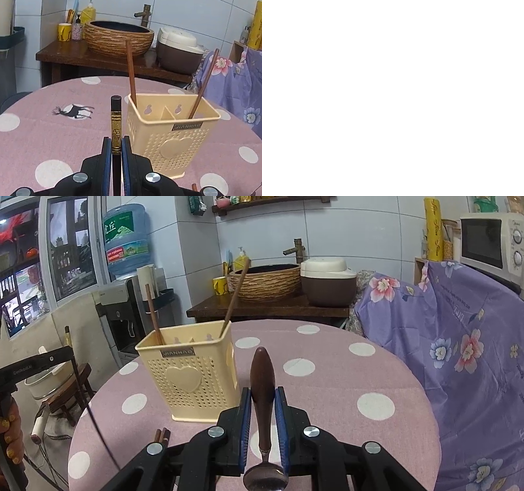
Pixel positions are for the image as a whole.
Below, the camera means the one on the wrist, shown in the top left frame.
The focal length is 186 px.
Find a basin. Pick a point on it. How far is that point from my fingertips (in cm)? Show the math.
Where the fingertips would meet: at (116, 143), depth ~ 13.1 cm
Basin: at (119, 37), depth ~ 82.6 cm
Forward = object depth - fingertip depth = 82.6 - 13.1 = 69.5 cm
Right of the fingertips ~ 1.4 cm
Down from the fingertips ~ -29.8 cm
Total distance = sqrt(forward**2 + right**2 + down**2) = sqrt(69.5**2 + 1.4**2 + (-29.8)**2) = 75.6 cm
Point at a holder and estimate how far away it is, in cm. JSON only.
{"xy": [172, 134], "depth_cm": 24.7}
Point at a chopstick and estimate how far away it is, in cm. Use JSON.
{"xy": [115, 122], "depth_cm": 11.1}
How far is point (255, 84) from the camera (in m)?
0.900
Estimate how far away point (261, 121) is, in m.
0.779
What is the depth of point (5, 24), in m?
0.631
